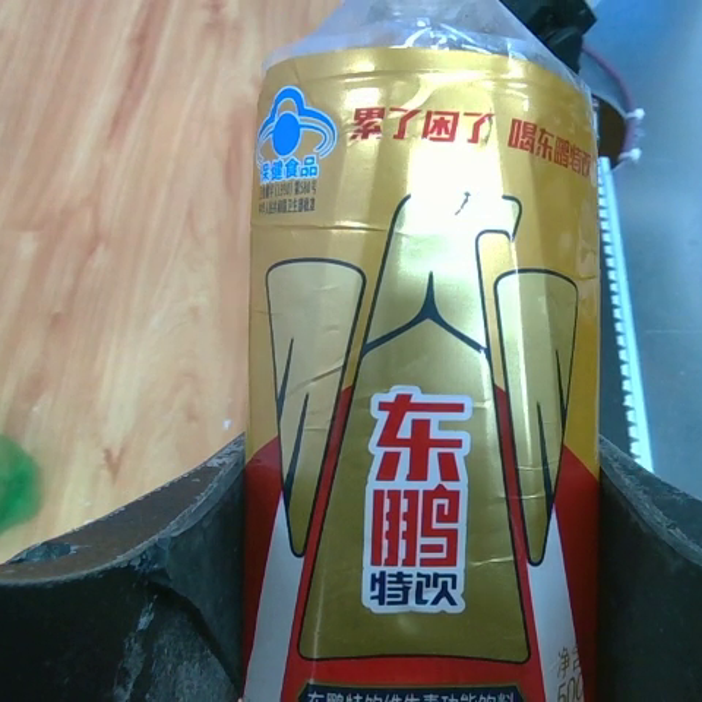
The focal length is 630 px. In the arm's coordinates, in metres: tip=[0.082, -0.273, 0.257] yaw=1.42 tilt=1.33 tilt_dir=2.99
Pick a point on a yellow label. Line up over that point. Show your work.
Yellow label: pixel (423, 293)
Going straight down, the gripper lands at: (426, 430)
Offset right in the picture ≈ -0.002 m
Offset up in the picture ≈ 0.001 m
Picture right, in the arm's axes = (cos(yaw), sin(yaw)) = (cos(1.42), sin(1.42)) = (0.150, 0.989)
Picture up, in the arm's axes = (-sin(yaw), cos(yaw)) = (-0.989, 0.150)
Move = offset right × picture right + offset up × picture up = -0.002 × (0.150, 0.989) + 0.001 × (-0.989, 0.150) = (-0.001, -0.002) m
Target = tip + move = (0.082, -0.273) + (-0.001, -0.002) = (0.081, -0.275) m
Distance to move = √((-0.001)² + (-0.002)²) = 0.002 m
Lined up already (within 0.02 m)? 0.002 < 0.02, so yes
